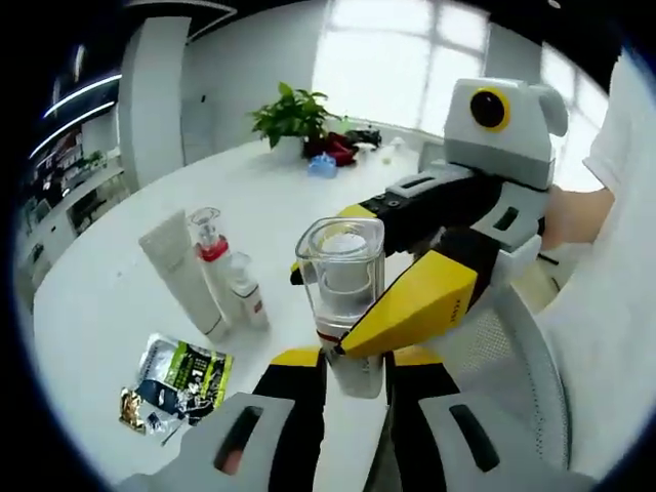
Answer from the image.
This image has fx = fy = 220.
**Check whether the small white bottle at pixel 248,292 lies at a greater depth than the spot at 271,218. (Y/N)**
N

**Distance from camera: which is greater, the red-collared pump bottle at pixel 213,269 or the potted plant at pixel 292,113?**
The potted plant

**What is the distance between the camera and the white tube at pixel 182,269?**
6.7 inches

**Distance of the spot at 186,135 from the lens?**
85.9 inches

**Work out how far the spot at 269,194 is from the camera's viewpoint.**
24.5 inches

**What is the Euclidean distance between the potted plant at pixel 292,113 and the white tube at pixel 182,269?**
34.2 inches

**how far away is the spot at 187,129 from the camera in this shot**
83.6 inches

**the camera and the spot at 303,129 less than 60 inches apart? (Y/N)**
Y

